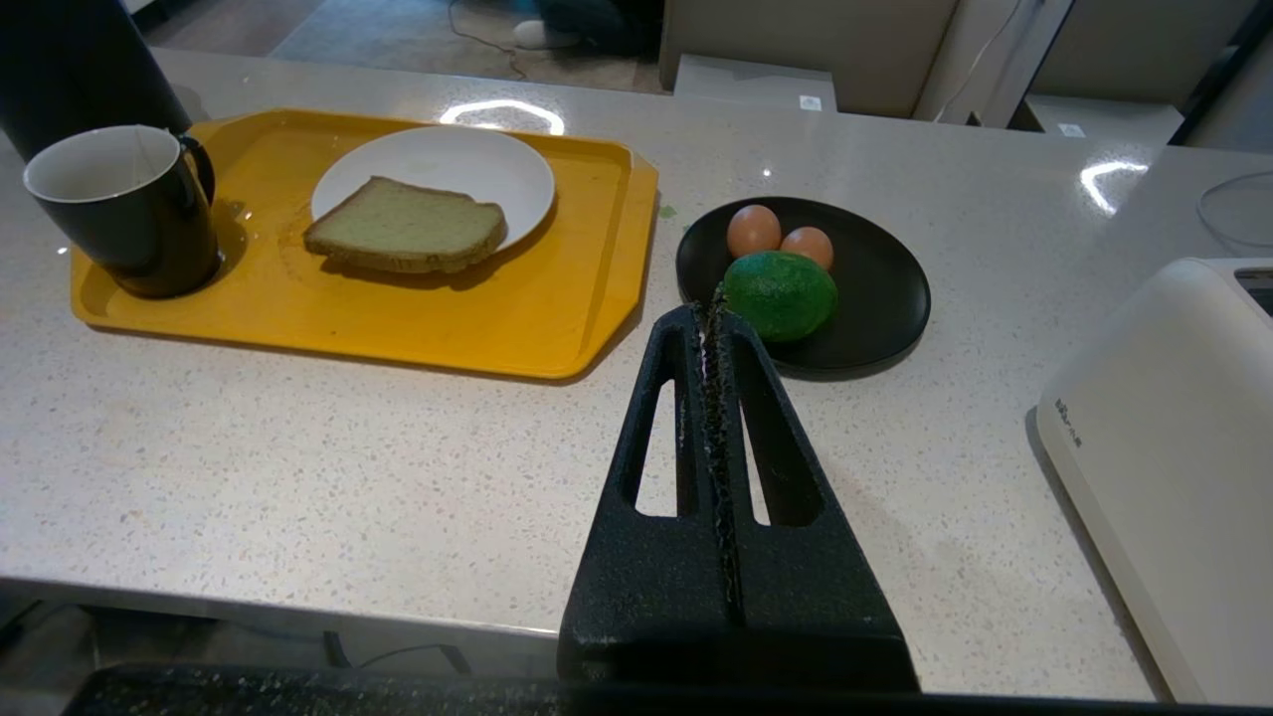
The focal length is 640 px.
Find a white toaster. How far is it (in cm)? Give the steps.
Pixel: (1173, 437)
Endpoints: (1154, 274), (1154, 660)
Size in the image = 660 - 274 = 386 px
Physical size ≈ 20.8 cm
Depth = focal length · physical size / size in the image = 640 · 20.8 / 386 = 34.5 cm
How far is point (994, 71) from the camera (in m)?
1.64
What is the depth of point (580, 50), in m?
2.56
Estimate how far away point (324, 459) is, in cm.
40.8
